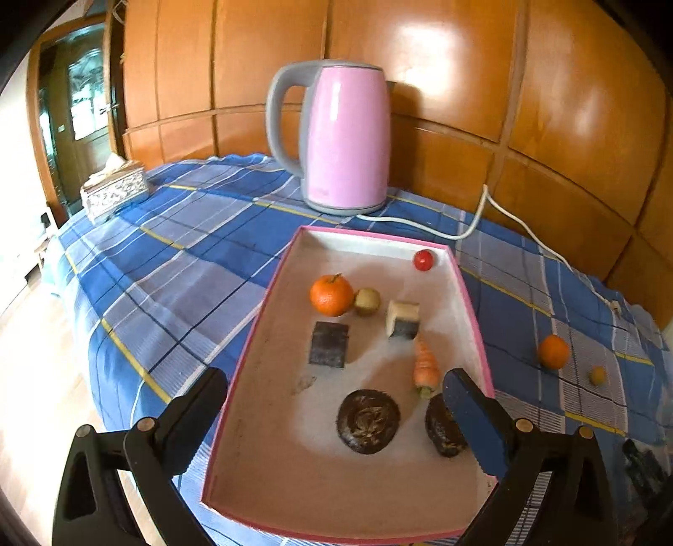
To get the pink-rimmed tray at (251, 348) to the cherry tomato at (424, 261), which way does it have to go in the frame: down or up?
up
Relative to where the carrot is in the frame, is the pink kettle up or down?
up
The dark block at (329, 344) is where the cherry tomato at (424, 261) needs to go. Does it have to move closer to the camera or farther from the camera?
closer
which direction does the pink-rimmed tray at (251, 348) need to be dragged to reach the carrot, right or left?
right
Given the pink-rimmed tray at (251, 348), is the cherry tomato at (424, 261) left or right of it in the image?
right
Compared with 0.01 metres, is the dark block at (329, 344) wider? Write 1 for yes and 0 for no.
1
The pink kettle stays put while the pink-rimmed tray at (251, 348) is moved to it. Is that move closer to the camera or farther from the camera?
farther
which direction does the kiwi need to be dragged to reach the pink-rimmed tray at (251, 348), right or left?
left
